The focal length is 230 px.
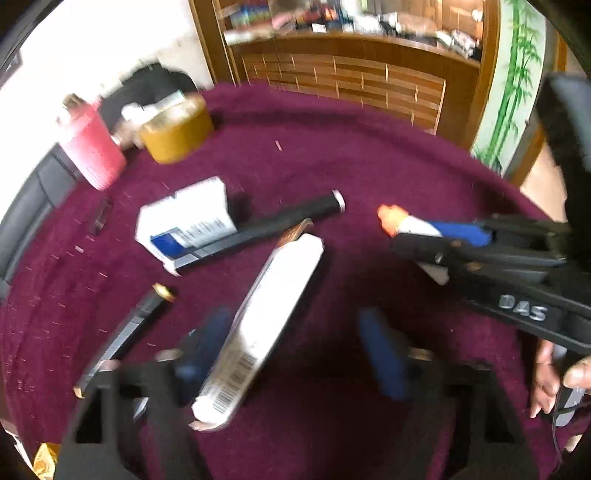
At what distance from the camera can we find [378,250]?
0.498ft

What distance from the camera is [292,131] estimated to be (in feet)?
0.806

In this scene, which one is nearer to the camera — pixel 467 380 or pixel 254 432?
pixel 467 380

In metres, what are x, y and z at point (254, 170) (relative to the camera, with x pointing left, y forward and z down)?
(0.041, 0.215, -0.078)

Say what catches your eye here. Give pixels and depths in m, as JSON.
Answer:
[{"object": "long white box", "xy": [259, 318], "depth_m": 0.112}]

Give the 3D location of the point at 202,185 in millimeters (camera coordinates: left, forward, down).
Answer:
(72, 161, -49)

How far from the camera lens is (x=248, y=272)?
0.154m

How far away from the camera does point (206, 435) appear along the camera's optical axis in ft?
0.316

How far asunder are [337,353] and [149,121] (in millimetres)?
362

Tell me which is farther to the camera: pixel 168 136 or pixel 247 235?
pixel 168 136

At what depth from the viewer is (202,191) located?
0.516ft

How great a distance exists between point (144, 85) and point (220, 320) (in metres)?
1.439

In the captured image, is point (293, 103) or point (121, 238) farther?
point (293, 103)

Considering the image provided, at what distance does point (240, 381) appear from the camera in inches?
3.73

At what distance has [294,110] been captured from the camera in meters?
0.267

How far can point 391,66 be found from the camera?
0.525 metres

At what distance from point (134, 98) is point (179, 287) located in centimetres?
134.3

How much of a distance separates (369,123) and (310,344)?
24.9 centimetres
